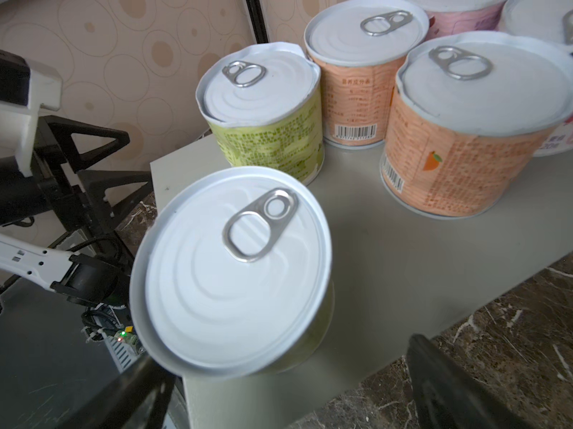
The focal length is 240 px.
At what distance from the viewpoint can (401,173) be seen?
0.14m

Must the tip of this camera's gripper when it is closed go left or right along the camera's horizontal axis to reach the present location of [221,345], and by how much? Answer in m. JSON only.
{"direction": "left", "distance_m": 0.020}

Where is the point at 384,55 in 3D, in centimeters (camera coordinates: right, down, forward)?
(5.6, -8.5, 13.5)

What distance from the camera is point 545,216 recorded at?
0.13m

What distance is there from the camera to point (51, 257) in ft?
1.35

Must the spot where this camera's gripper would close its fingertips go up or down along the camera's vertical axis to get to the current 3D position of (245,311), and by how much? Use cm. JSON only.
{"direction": "up", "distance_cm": 2.2}

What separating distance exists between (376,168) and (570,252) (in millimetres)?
109

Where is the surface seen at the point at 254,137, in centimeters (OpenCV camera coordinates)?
(-1.8, -4.0, 13.2)

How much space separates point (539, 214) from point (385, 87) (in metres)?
0.11

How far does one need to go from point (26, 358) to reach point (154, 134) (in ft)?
1.91

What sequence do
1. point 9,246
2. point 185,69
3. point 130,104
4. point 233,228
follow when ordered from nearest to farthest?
point 233,228 → point 9,246 → point 130,104 → point 185,69

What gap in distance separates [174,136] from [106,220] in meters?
0.61

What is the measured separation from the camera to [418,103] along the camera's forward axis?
0.11 metres

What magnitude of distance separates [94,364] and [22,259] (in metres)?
0.24

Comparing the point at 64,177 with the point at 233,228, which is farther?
the point at 64,177

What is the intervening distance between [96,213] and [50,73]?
11.7 cm

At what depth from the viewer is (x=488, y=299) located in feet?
0.39

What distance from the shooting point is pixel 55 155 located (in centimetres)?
25.3

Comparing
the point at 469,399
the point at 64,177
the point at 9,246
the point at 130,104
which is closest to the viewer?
the point at 469,399

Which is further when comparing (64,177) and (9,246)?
(9,246)

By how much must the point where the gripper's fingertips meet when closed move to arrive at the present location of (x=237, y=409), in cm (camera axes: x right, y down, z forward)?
(-2.5, 3.9, 2.3)

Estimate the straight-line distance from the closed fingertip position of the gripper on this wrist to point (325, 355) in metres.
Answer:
0.04

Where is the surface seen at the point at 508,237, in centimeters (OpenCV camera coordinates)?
(12.4, 1.2, 13.2)

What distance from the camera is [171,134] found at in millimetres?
782

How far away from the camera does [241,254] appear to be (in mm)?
85

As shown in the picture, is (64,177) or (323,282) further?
(64,177)

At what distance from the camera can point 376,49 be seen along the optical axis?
0.14 meters
